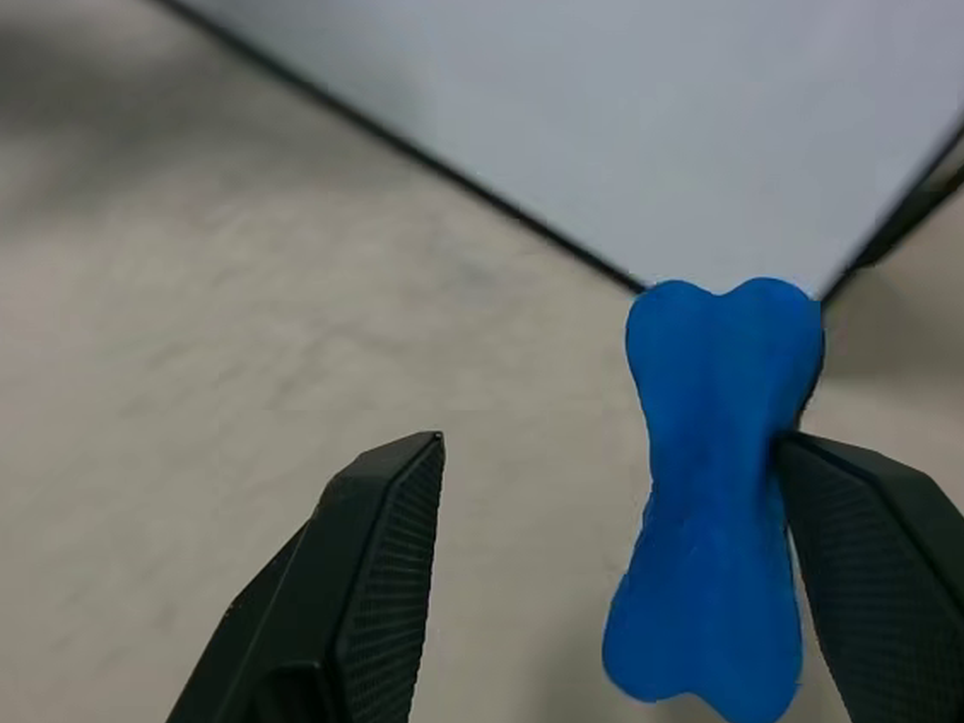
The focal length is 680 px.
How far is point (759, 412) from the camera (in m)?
0.104
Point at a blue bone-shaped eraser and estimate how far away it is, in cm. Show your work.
Position in the image: (715, 501)
Edge pixels: (699, 696), (728, 293)
Span in the image = √((728 − 699)² + (696 − 293)²) = 404 px
Real span ≈ 6.5 cm
Depth = focal length × real span / span in the image = 680 × 6.5 / 404 = 10.9 cm
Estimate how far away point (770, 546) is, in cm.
10.5
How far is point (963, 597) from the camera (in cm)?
6.3
